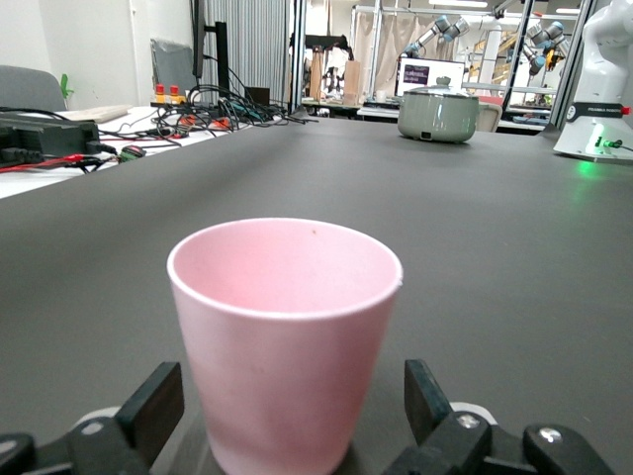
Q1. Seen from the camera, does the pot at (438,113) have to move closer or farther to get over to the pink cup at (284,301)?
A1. Closer

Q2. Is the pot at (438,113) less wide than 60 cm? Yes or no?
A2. Yes

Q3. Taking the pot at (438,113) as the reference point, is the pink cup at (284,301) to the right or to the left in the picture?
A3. Left

